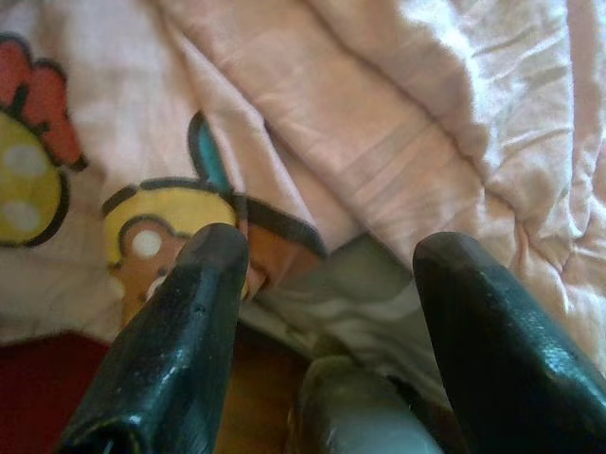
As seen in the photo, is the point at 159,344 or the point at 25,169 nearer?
the point at 159,344

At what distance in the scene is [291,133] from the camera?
0.155 m

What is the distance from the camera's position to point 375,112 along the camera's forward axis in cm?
15.7

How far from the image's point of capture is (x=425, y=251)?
0.309ft

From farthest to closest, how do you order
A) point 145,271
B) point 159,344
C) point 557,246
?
point 557,246 > point 145,271 > point 159,344

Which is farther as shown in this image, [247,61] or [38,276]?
[38,276]

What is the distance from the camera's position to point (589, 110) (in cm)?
18.0

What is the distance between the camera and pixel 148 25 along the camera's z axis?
148 millimetres

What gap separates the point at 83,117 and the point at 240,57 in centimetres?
6.4

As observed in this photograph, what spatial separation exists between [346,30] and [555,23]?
0.100 m

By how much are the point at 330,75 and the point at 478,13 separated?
0.223 feet

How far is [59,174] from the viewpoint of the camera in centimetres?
15.7

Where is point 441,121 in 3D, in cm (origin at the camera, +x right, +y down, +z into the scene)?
(5.8, -4.4, 15.8)

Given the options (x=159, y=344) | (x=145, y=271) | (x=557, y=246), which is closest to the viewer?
(x=159, y=344)

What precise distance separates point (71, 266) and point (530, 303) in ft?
0.589

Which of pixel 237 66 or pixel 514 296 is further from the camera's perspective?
pixel 237 66

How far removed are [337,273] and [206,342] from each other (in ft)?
0.468

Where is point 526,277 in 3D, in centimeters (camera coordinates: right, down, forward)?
(10.2, 2.3, 17.0)

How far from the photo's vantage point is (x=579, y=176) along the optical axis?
174mm

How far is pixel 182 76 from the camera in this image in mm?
148

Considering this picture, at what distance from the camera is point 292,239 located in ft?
0.525

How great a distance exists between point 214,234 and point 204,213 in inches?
2.21

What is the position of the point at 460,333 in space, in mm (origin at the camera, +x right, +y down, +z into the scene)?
(31, 21, 74)
